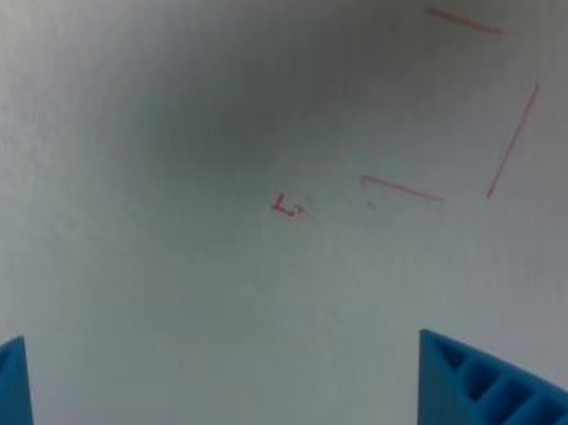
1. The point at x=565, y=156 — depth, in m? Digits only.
0.379
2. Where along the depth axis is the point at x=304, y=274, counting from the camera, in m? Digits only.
0.387
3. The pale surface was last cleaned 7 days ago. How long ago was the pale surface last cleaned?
7 days ago
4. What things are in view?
Pale surface, red marks, gripper fingers
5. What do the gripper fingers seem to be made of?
Blue plastic or rubber
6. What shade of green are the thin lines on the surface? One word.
Red
